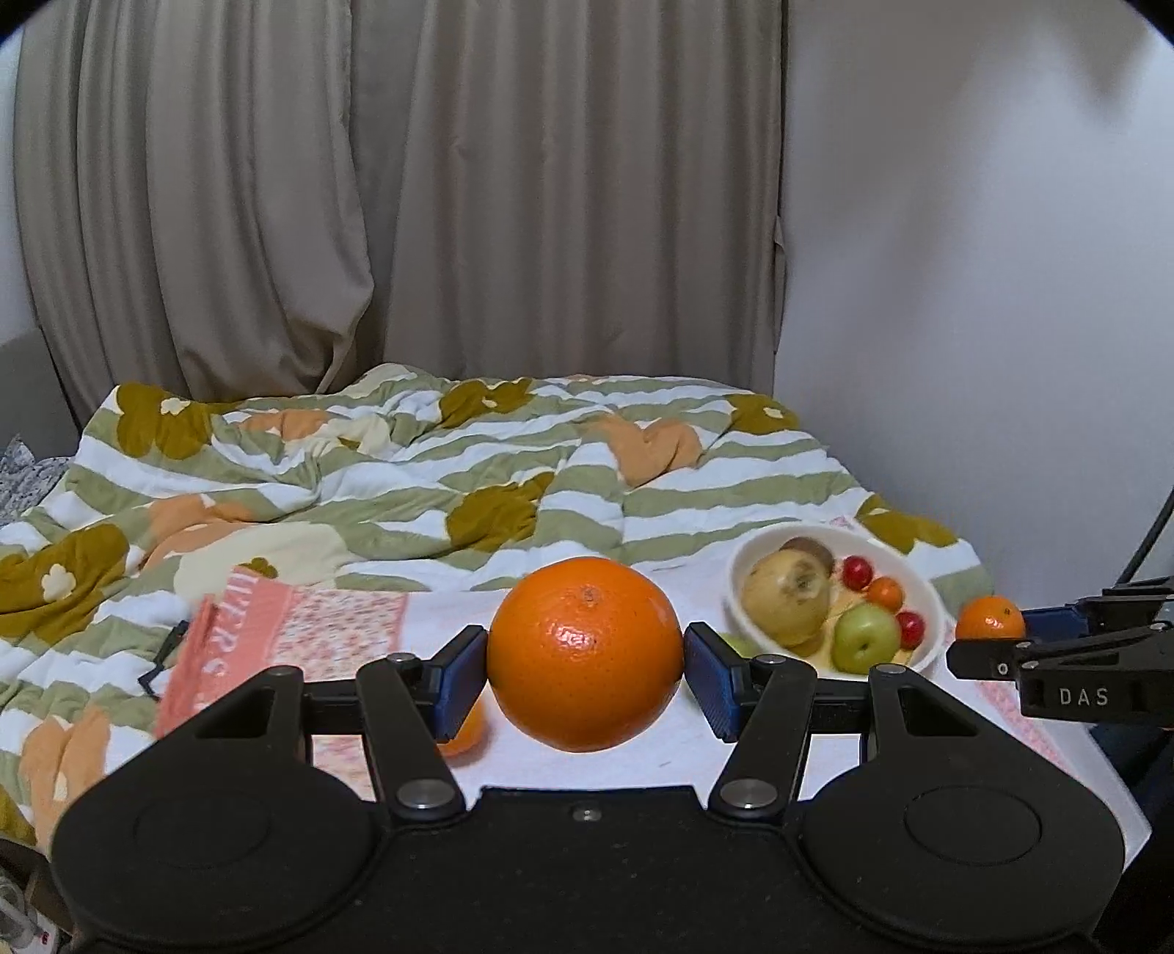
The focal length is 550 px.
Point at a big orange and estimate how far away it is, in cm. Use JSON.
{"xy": [585, 664], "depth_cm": 12.6}
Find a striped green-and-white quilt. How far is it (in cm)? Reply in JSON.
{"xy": [409, 478], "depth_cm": 91.9}
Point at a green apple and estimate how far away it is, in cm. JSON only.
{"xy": [866, 637], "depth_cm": 35.8}
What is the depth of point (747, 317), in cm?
148.8
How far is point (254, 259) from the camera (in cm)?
106.2
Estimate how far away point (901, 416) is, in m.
1.03
